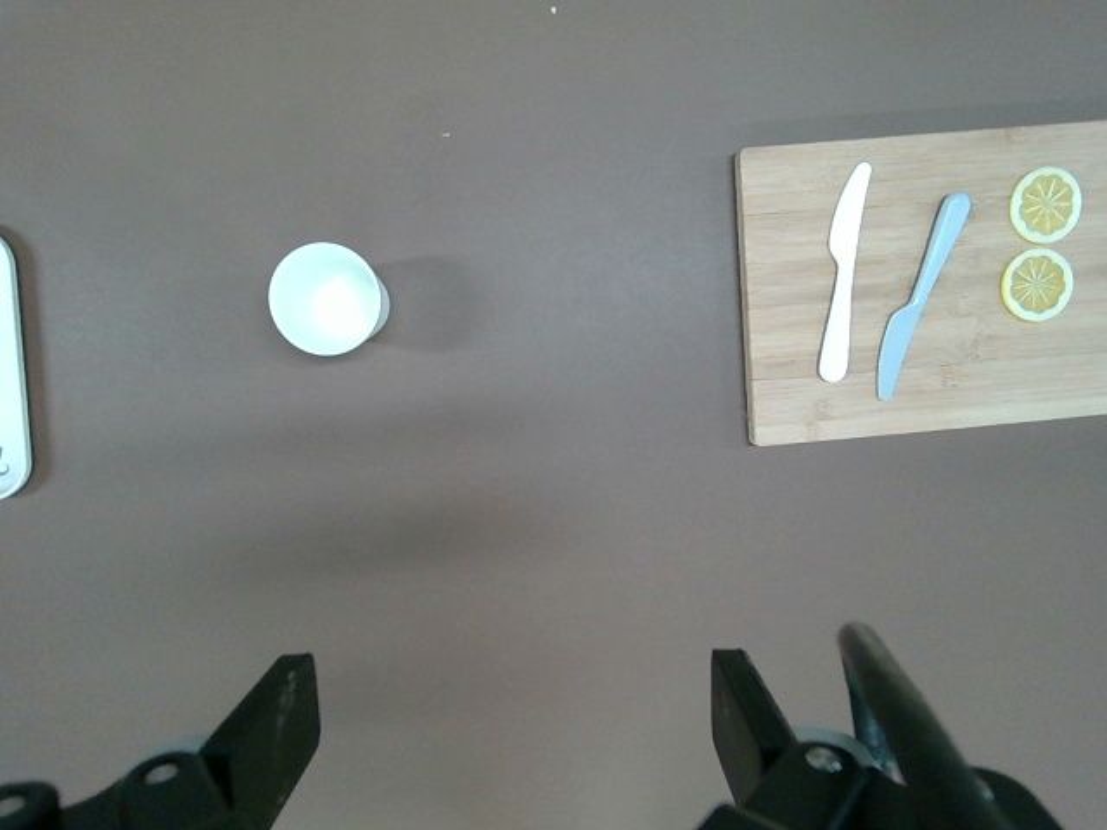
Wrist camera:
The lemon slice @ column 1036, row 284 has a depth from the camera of 546 millimetres.
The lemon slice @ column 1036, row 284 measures 60 millimetres across.
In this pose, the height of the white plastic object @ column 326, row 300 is 73 millimetres.
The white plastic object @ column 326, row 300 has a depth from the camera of 536 millimetres.
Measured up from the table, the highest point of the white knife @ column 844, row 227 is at 15 millimetres.
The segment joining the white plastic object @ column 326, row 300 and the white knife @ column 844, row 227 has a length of 419 millimetres.
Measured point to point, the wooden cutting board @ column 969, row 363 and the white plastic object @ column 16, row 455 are 786 millimetres apart.
